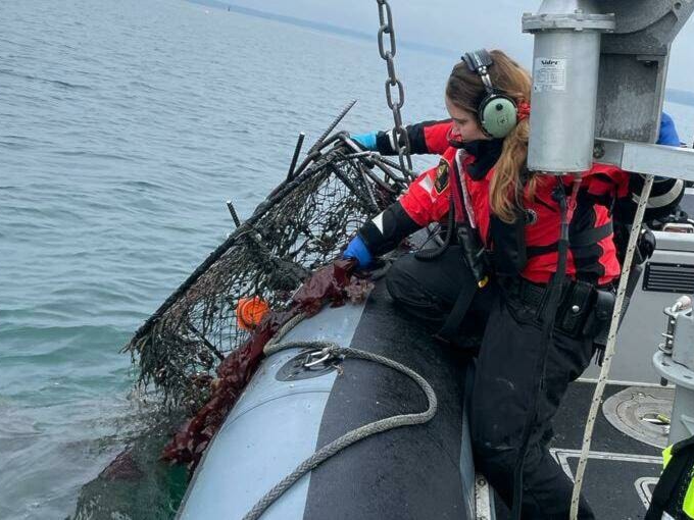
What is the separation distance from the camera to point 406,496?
2.47m

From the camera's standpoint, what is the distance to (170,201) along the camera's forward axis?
13042 millimetres

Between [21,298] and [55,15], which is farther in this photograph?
[55,15]

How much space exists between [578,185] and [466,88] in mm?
695

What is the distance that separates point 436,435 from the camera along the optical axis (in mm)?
2875

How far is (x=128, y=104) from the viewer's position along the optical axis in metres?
20.6

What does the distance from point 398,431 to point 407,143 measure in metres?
1.90

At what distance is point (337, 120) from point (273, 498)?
286 cm

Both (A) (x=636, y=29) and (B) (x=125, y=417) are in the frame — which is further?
(B) (x=125, y=417)

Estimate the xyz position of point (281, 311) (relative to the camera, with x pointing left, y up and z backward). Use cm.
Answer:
(30, -24, -383)

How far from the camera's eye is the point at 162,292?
365 inches

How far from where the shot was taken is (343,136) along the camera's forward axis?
183 inches

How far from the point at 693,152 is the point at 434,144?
2.40 meters

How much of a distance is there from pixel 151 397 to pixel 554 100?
474 centimetres

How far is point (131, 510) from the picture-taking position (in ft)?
15.6

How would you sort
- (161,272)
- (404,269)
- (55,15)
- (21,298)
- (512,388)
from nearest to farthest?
(512,388) → (404,269) → (21,298) → (161,272) → (55,15)

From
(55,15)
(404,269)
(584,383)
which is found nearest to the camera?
(404,269)

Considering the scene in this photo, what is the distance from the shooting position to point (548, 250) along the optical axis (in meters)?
3.10

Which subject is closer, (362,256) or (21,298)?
(362,256)

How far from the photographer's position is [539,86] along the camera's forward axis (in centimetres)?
214

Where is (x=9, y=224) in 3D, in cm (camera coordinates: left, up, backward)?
(403, 42, -996)

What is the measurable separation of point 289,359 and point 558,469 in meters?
1.13

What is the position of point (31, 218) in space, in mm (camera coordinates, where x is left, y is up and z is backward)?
(3902, 511, -10286)
